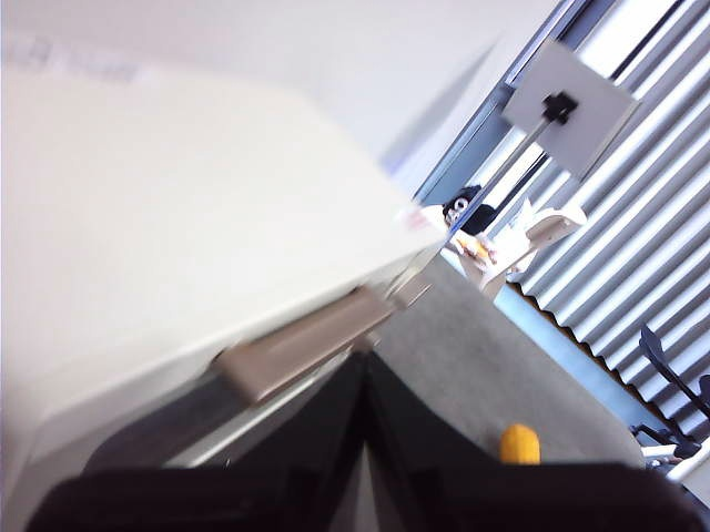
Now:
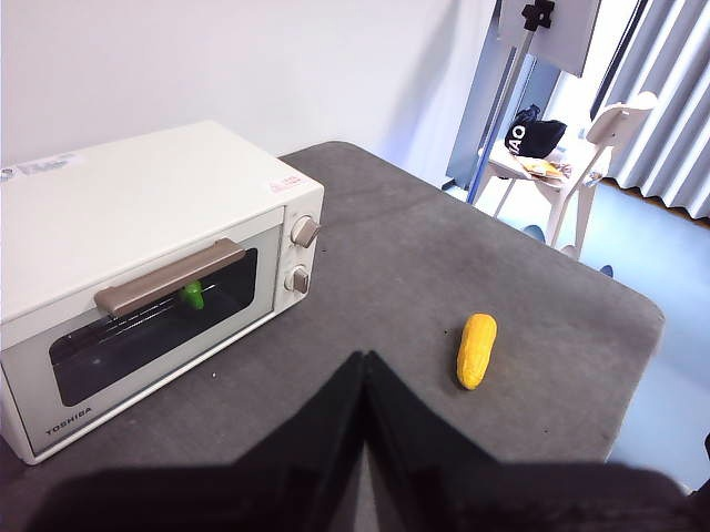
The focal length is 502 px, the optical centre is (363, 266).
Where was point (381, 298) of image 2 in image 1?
[406, 375]
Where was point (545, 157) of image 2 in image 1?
[474, 236]
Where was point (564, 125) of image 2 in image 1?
[494, 211]
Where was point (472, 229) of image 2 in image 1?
[475, 308]
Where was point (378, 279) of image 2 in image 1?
[401, 349]
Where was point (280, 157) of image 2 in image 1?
hidden
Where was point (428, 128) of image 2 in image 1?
[402, 174]
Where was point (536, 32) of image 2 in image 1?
[550, 124]
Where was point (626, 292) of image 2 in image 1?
[609, 416]
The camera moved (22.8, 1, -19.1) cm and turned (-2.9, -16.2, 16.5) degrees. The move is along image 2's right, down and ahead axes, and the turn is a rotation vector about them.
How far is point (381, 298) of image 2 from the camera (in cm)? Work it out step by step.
Same point in image 1: (406, 375)
Lens distortion: small
With the camera's turn undone = (406, 375) rotated by (2.9, 16.2, -16.5) degrees = (582, 317)
Shift in x = 582 − 381 = 201 px
Pixels from centre = 582 − 363 = 219 px
Depth = (focal length × move right − pixels from centre × move ahead) / shift = (502 × 22.8 − 219 × (-19.1)) / 201 = (11445.6 − (-4182.9)) / 201 = 15628.5 / 201 = 77.8 cm
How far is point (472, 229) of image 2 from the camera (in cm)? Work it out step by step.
Same point in image 1: (475, 308)
Lens distortion: small
With the camera's turn undone = (475, 308) rotated by (2.9, 16.2, -16.5) degrees = (641, 227)
Shift in x = 641 − 472 = 169 px
Pixels from centre = 641 − 363 = 278 px
Depth = (focal length × move right − pixels from centre × move ahead) / shift = (502 × 22.8 − 278 × (-19.1)) / 169 = (11445.6 − (-5309.8)) / 169 = 16755.4 / 169 = 99.1 cm
